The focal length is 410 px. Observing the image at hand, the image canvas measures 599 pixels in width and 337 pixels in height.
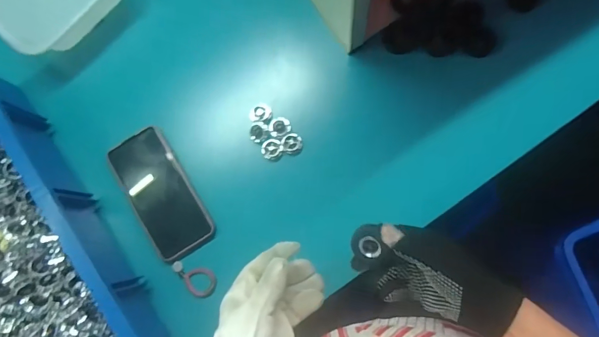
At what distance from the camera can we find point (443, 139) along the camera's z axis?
1.776 feet

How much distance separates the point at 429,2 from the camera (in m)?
0.537

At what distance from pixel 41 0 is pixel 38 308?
44.8cm

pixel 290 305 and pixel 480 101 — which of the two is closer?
pixel 290 305

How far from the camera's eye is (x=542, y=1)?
544mm

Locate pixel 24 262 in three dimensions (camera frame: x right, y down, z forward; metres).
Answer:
(-0.318, 0.109, 0.470)

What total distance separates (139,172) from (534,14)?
57.3cm

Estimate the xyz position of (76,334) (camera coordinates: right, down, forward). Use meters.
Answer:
(-0.240, 0.179, 0.437)

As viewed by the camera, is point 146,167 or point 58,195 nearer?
point 58,195

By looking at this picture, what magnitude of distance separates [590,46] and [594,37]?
0.047 ft

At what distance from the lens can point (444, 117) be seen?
545 millimetres

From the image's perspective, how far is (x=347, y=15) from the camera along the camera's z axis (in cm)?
56.4

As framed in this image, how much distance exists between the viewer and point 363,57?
56.3 cm

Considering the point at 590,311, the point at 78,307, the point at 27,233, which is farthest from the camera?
the point at 590,311

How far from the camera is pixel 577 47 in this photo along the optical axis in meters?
0.533

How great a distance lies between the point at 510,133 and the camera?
1.700 ft

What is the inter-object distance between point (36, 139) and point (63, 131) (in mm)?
37

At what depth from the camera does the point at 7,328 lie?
0.441 metres

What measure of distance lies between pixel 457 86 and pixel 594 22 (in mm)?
198

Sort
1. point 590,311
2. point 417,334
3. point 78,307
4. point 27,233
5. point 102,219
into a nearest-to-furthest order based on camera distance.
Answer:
point 417,334
point 78,307
point 27,233
point 102,219
point 590,311

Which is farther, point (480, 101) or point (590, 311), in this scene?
point (590, 311)

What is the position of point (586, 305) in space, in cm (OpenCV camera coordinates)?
(60.0, 28.8, 85.0)

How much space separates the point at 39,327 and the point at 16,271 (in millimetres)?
77
